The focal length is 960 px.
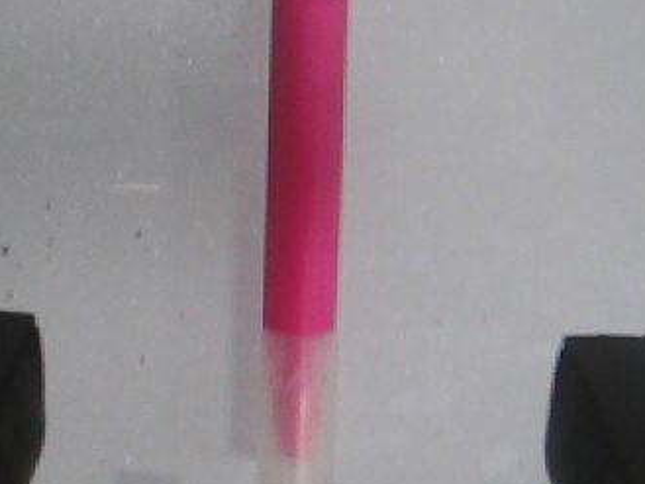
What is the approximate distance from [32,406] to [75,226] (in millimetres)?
101

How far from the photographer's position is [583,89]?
8.06 inches

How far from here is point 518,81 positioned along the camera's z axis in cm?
20.4

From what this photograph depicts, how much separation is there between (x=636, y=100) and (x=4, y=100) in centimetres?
13.4

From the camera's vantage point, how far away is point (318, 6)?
0.614 feet

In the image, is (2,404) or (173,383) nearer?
(2,404)

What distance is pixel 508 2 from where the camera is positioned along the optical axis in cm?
20.2

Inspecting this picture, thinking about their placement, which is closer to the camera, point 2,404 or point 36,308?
point 2,404

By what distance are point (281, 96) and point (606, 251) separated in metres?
0.078

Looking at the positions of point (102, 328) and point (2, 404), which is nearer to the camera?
point (2, 404)

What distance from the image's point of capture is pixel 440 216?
8.15 inches

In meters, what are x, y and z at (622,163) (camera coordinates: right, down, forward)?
(0.064, -0.017, 0.207)

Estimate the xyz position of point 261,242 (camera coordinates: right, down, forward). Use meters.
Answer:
(-0.013, 0.000, 0.206)

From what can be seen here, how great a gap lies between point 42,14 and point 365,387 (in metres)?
0.105

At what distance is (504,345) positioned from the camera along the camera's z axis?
211 mm

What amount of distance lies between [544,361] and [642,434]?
121mm

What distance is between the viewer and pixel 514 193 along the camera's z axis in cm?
20.7

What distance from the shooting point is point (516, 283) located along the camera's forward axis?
8.25 inches

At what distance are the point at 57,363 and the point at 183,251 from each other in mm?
36

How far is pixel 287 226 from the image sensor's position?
0.638 ft

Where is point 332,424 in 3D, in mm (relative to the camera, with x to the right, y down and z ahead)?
(2, 39, 212)
